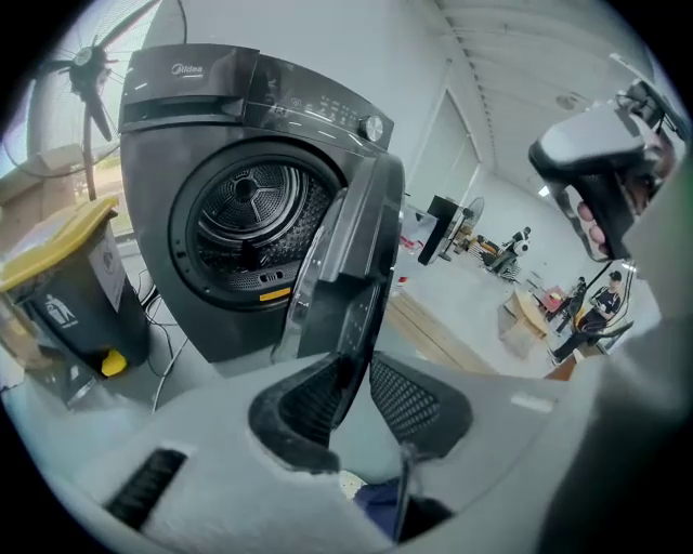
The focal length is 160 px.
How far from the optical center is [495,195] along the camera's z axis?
145.31 inches

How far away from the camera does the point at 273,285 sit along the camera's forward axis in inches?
19.36

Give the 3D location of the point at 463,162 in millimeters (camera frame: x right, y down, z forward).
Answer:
(2517, -2496, 2769)

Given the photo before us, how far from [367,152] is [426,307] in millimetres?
1601

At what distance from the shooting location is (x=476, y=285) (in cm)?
277.2

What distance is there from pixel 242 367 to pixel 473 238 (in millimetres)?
6575

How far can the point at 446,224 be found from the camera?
218.2cm

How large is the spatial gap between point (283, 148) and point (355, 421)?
80.1 cm

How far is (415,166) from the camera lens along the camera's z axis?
1.680 m

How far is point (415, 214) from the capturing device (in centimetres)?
137.5

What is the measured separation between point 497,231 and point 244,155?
6549mm

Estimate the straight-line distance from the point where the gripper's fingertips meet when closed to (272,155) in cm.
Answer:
35.4

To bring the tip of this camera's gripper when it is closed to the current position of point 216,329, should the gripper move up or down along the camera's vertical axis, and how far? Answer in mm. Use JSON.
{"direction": "down", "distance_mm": 112}

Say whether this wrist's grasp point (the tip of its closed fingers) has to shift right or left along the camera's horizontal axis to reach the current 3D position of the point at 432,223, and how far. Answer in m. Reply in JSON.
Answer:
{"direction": "right", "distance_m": 0.885}

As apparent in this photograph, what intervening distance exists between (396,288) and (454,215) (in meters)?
1.628

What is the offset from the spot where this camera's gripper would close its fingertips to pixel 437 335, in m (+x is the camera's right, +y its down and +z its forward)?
(0.648, 0.405, 0.991)

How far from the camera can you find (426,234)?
5.513 feet

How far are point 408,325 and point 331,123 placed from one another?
116.7 cm

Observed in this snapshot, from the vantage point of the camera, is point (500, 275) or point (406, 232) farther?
point (500, 275)

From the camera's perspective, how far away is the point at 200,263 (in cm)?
31.4

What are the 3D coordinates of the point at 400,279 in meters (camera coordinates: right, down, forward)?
(0.420, 0.039, 1.347)

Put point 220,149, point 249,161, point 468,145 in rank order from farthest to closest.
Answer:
point 468,145, point 249,161, point 220,149

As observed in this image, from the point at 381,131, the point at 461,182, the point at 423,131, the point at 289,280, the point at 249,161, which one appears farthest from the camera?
the point at 461,182

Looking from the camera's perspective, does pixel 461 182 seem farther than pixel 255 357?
Yes

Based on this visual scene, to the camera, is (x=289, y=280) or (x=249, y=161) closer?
(x=249, y=161)

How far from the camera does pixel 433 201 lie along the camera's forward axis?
7.268 feet

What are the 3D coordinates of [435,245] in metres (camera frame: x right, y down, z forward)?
(1.336, -0.470, 2.371)
